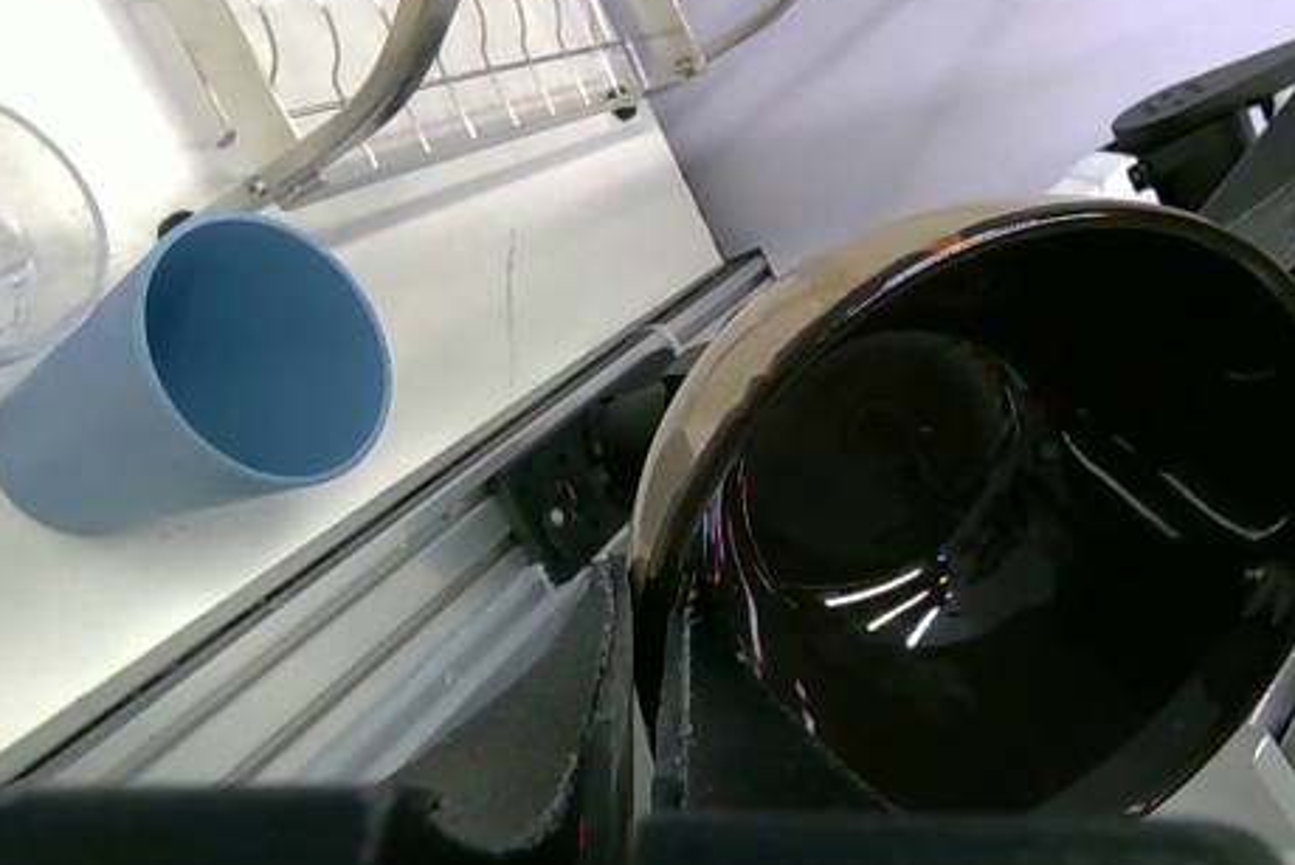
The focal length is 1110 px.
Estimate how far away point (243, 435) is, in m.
0.402
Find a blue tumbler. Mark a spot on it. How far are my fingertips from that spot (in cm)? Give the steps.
Where the fingertips would meet: pixel (664, 592), depth ≈ 14.9 cm
Blue tumbler: pixel (226, 376), depth ≈ 40.2 cm
Ahead = object depth - fingertip depth = 40.2 - 14.9 = 25.3 cm
Right of the fingertips ≈ -17.1 cm
Down from the fingertips ≈ -4.9 cm
Distance = √(ahead² + right² + down²) = √(25.3² + (-17.1)² + (-4.9)²) = 30.9 cm
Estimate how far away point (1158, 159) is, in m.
0.541
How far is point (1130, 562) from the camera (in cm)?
19.1
